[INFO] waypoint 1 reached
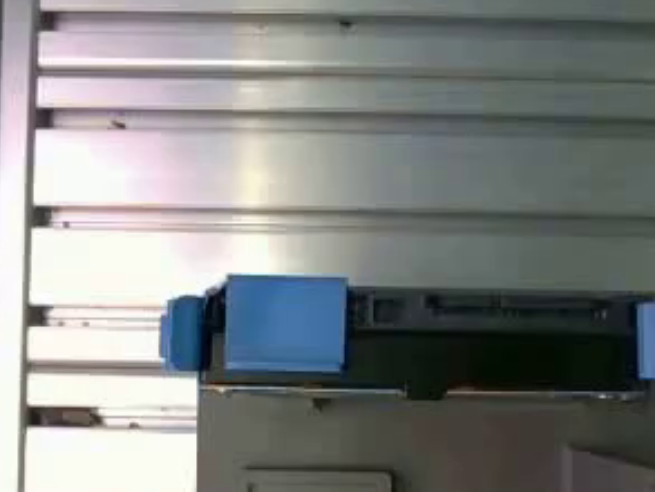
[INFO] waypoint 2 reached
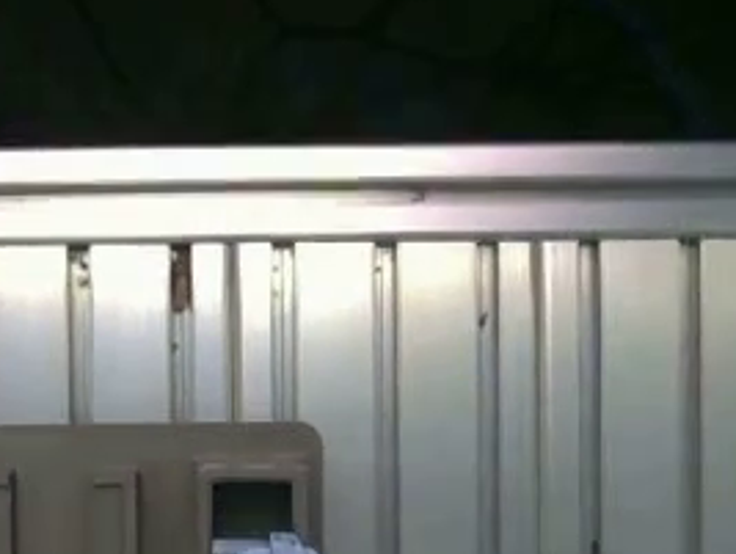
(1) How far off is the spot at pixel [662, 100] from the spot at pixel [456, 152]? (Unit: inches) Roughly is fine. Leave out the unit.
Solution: 38
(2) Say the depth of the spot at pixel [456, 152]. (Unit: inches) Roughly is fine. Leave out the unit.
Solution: 17
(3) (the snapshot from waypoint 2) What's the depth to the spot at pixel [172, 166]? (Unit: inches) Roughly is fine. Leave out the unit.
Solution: 17
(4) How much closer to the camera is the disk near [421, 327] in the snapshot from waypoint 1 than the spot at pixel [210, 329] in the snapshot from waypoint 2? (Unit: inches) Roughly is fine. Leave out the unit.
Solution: 9
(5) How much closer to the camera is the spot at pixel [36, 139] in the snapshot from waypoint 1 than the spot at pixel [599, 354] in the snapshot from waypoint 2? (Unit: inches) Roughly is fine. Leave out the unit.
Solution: 3
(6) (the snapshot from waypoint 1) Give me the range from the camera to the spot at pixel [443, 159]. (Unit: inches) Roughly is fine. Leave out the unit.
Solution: 14
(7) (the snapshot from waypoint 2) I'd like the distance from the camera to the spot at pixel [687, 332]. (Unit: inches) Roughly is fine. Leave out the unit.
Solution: 18
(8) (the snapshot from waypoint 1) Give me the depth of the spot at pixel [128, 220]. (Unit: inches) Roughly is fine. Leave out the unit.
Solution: 14
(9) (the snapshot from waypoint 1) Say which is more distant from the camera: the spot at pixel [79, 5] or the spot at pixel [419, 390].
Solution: spot at pixel [79, 5]
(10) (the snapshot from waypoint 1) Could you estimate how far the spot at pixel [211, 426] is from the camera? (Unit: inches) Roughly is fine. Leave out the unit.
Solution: 13
